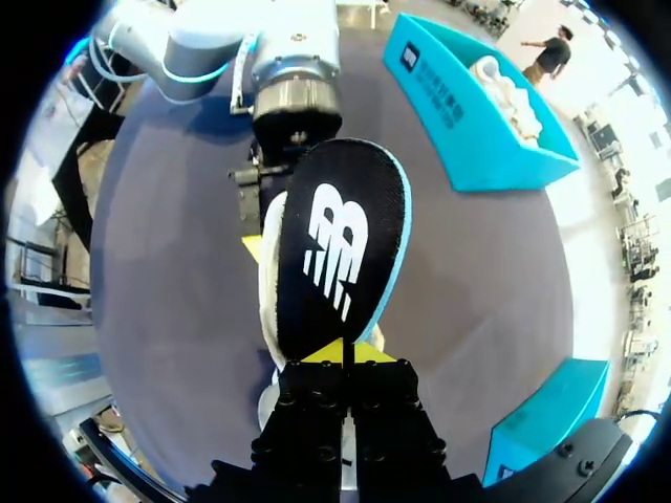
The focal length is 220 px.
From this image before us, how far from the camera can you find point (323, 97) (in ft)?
0.394

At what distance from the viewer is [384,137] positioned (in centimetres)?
29.4

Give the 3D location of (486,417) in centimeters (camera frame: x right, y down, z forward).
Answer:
(22.8, 26.8, 24.1)

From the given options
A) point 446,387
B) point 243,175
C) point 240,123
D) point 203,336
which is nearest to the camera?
point 243,175

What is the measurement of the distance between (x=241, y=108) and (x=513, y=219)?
43.8 centimetres

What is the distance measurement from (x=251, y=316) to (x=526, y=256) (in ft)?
1.460

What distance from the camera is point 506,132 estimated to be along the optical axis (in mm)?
171

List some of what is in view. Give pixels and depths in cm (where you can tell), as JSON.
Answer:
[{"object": "insole", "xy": [340, 246]}, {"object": "shoe", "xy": [271, 272], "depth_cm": 16.6}]

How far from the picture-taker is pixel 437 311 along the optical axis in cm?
25.9

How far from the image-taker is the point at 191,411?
0.181 meters

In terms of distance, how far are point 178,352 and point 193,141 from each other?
0.307 meters

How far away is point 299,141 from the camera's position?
149 millimetres

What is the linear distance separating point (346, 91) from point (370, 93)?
0.043 metres

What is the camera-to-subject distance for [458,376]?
0.247 metres

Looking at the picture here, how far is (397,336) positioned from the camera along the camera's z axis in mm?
245

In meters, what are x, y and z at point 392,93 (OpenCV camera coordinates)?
(0.078, -0.303, 0.320)

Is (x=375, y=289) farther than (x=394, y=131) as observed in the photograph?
No

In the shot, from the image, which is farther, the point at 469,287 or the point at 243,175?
the point at 469,287
